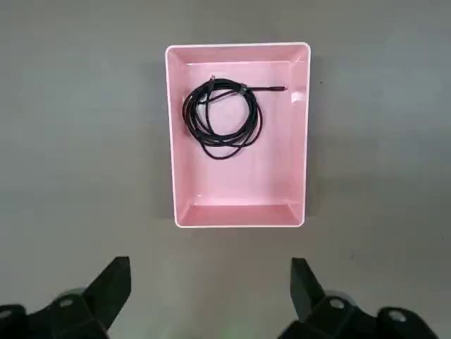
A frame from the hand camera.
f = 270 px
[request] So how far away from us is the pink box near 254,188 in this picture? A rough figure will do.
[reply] 60cm.
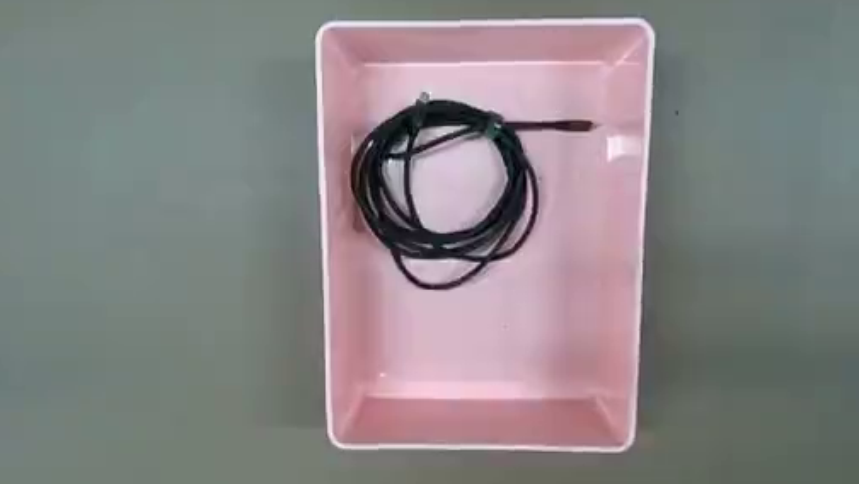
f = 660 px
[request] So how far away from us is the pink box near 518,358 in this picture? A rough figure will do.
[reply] 61cm.
